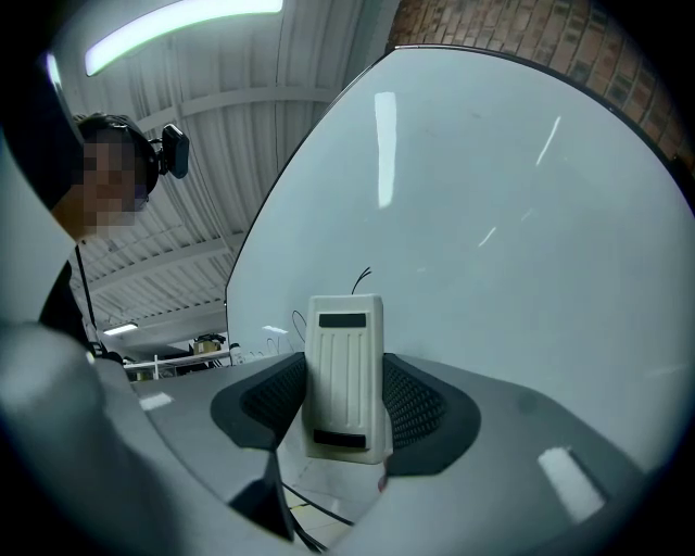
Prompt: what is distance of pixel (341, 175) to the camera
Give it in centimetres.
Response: Close to 23.1cm.

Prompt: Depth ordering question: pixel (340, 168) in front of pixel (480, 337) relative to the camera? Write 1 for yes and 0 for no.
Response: 0

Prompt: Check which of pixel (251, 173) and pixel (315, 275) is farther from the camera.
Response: pixel (251, 173)

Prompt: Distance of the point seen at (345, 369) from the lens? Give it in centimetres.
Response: The point seen at (345, 369) sits about 8.6cm away.

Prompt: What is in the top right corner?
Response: A brick wall.

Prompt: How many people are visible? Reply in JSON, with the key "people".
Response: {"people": 1}

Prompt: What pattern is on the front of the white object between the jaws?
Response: It has raised vertical ribs running between two black strips.

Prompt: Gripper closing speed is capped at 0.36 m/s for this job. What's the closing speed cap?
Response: 0.36 m/s

